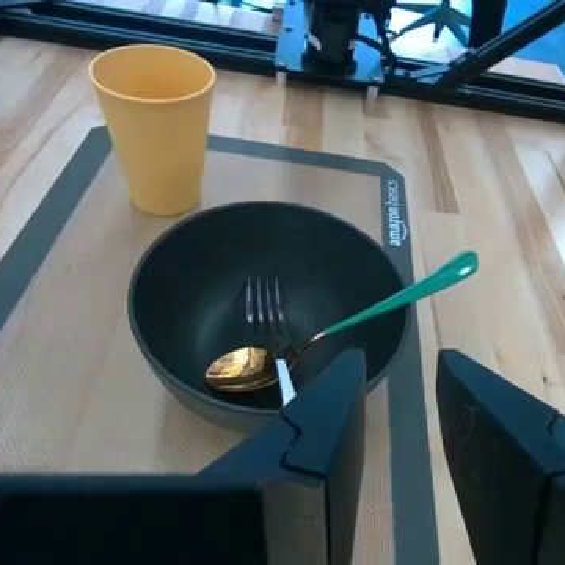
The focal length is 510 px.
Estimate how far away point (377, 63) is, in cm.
61.4
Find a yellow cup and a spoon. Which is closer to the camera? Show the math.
Yellow cup: pixel (154, 79), depth ≈ 38.0 cm
Spoon: pixel (240, 371), depth ≈ 30.1 cm
Comparison: 30.1 < 38.0
Closer: spoon
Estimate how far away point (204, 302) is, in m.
0.327
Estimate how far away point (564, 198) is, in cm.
53.9
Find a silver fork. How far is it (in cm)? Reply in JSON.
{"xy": [266, 308], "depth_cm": 33.9}
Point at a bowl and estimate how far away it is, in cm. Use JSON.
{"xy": [245, 240], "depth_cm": 33.5}
